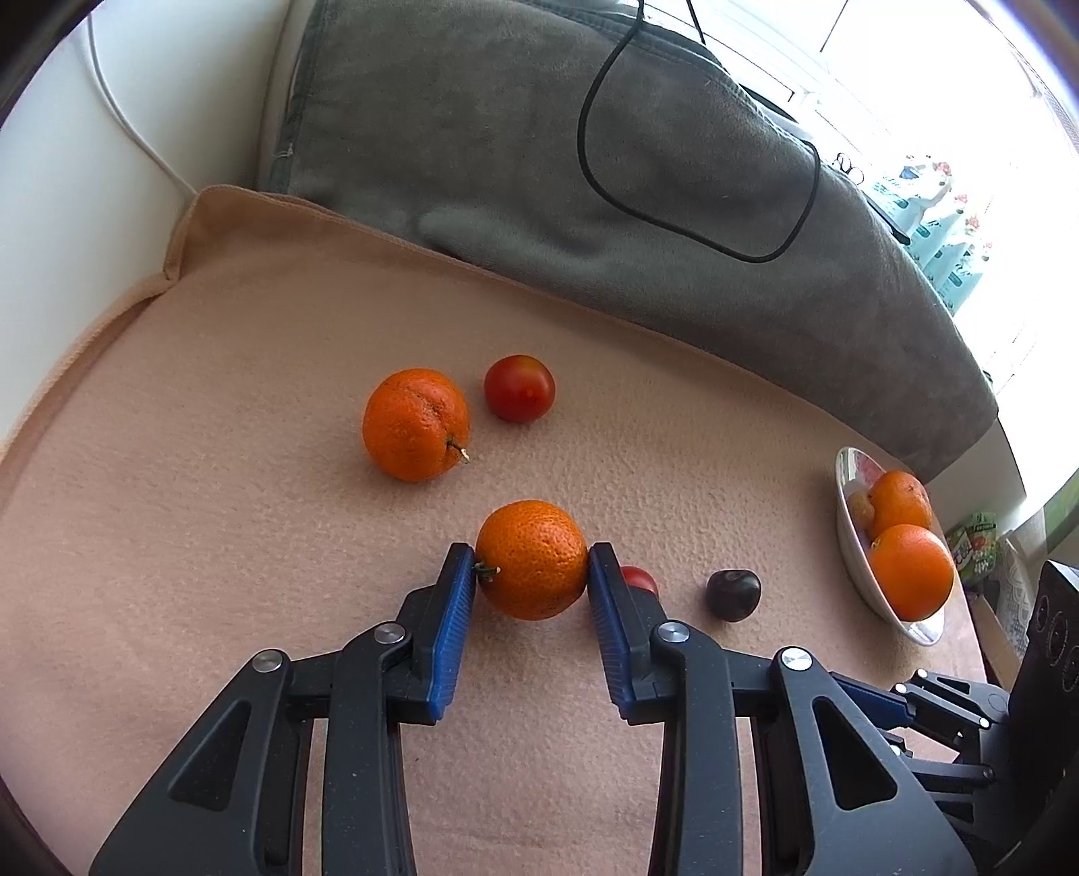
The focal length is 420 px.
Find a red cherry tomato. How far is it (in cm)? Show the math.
Position in the image: (518, 385)
Opposite edges: (484, 388), (555, 388)
Apparent span = 555 - 484 = 71 px
Physical span ~ 3.1 cm
Depth = focal length * physical span / apparent span = 420 * 3.1 / 71 = 18.3 cm
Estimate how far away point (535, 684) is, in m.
0.118
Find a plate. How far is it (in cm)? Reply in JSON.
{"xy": [856, 470], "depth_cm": 26.7}
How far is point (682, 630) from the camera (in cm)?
7.6
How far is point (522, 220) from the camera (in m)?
0.227
